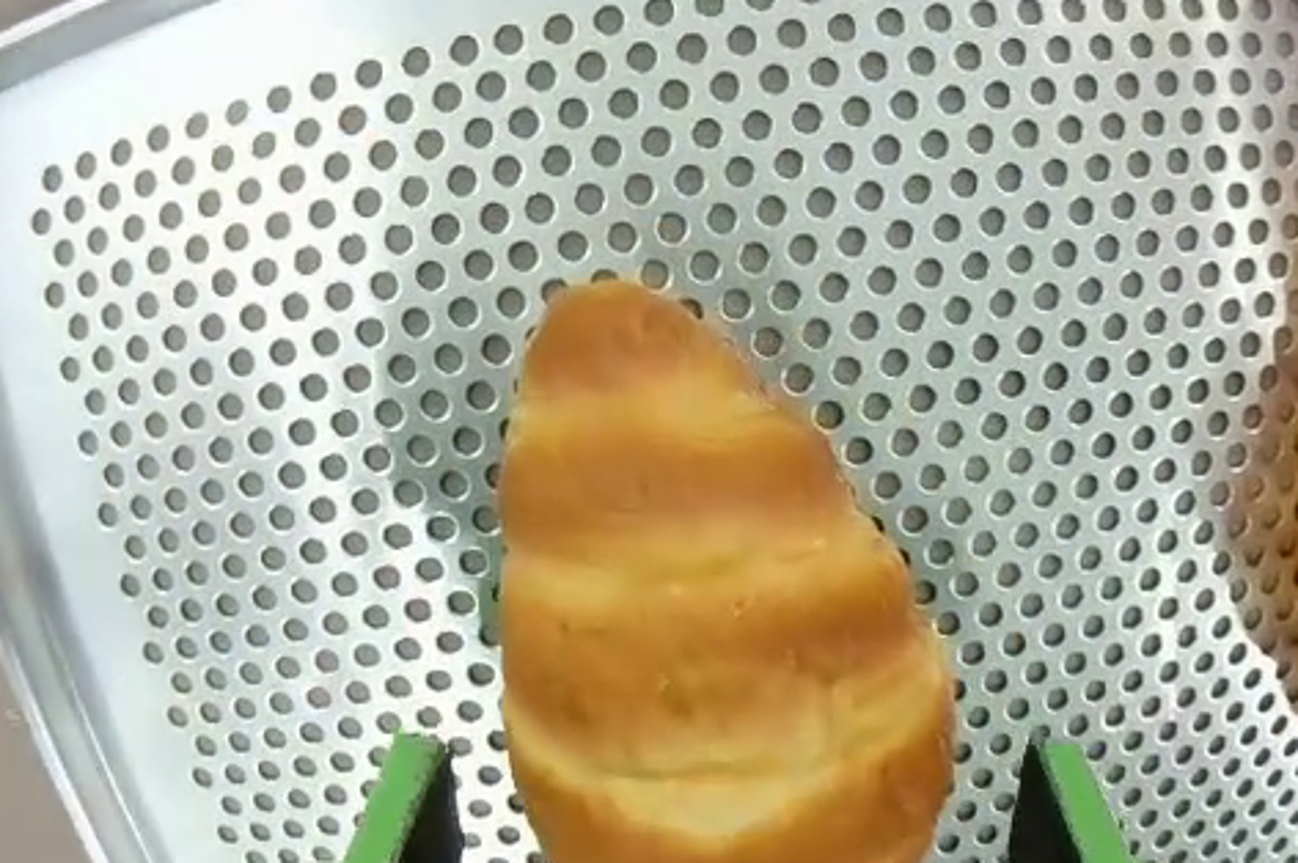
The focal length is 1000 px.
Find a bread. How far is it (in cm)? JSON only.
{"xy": [730, 693], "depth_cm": 12.8}
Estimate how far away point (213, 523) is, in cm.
16.3
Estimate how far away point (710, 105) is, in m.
0.15
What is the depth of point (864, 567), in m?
0.14
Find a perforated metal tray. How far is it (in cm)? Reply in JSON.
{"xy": [1013, 122], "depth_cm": 15.6}
